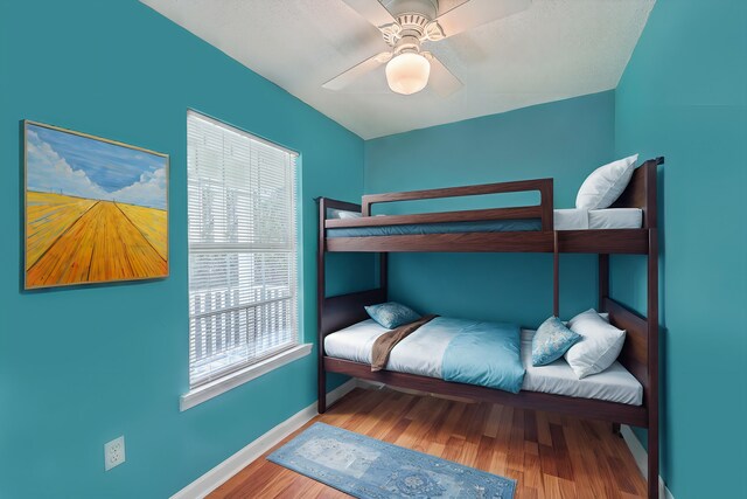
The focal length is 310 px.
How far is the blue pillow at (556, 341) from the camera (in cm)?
189.2
